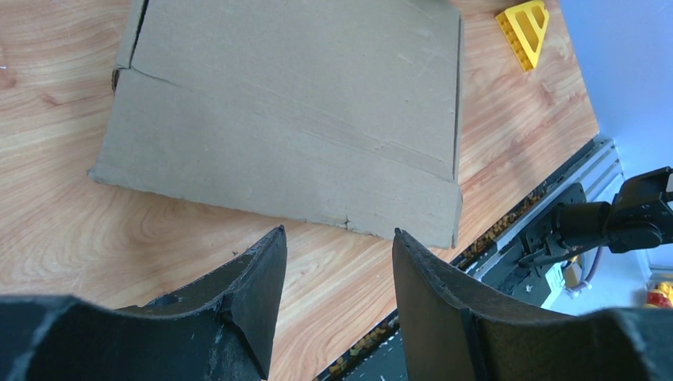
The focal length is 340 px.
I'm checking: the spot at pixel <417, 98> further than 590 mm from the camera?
No.
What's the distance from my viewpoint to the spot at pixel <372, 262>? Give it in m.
~0.32 m.
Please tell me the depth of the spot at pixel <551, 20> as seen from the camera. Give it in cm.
~59 cm.
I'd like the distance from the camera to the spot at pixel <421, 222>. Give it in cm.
~28 cm.
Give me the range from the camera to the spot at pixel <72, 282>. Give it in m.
~0.20 m.
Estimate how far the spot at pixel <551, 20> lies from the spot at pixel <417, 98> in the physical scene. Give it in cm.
~47 cm.
